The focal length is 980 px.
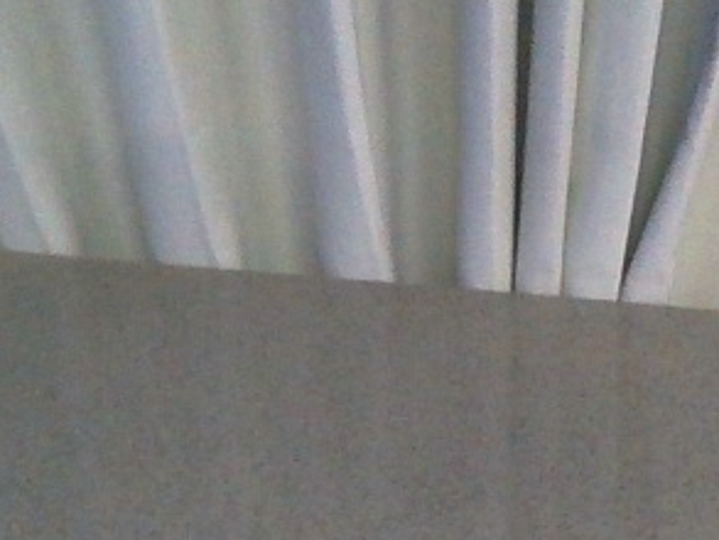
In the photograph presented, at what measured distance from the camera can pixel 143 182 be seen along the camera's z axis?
736 millimetres

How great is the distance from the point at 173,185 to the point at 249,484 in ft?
0.972

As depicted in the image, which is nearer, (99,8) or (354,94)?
(354,94)

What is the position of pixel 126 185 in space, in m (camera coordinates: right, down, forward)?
(-0.172, -0.061, 0.760)

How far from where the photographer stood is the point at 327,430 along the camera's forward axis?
531 mm

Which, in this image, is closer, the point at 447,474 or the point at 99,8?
the point at 447,474

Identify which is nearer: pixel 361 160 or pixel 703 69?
pixel 703 69

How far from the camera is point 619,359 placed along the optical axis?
57.9 cm

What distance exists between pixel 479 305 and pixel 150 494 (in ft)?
0.866

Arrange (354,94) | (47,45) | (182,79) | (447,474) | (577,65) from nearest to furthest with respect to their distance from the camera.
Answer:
(447,474) → (577,65) → (354,94) → (182,79) → (47,45)

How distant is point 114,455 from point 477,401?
0.657 ft

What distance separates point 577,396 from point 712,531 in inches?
5.13

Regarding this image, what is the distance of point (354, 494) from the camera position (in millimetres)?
479

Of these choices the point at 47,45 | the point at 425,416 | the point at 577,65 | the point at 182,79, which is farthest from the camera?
the point at 47,45

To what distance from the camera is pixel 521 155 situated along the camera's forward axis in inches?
25.18

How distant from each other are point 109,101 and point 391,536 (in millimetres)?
414

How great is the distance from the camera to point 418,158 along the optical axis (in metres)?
0.678

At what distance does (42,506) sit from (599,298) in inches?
14.64

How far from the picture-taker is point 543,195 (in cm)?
63.2

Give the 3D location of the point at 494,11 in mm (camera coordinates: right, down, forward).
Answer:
(80, -149, 588)

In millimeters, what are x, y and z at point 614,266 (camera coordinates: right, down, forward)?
(168, -2, 635)

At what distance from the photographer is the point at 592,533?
0.437 metres

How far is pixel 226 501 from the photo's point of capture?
48.0cm
